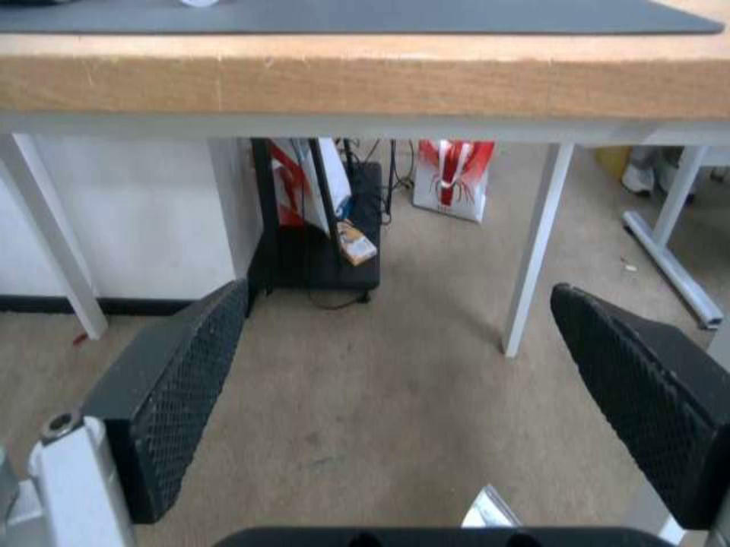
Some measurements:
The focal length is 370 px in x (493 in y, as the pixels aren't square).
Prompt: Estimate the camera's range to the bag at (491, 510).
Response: 487mm.

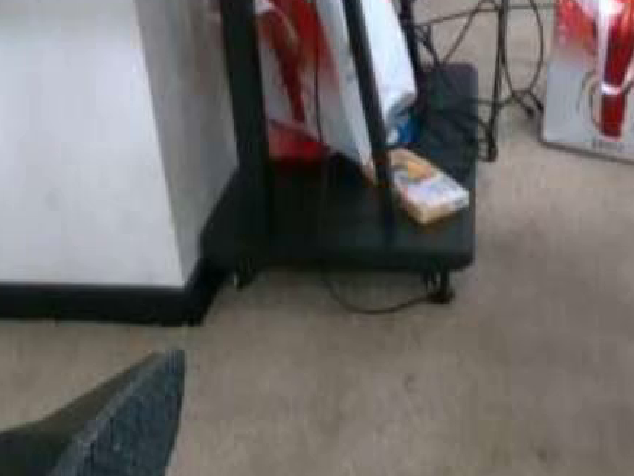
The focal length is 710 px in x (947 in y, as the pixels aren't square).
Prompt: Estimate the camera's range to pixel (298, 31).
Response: 1087mm.

